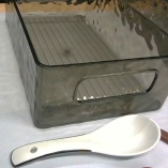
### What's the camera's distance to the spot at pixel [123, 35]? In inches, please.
about 13.3 inches

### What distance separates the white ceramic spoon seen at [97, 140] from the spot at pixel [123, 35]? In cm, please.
about 17.6 centimetres

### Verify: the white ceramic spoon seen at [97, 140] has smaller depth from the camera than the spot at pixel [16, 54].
yes

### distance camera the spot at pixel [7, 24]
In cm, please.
about 37.0 centimetres

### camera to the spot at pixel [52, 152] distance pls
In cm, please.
about 19.7 centimetres

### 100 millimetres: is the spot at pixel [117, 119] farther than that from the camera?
yes

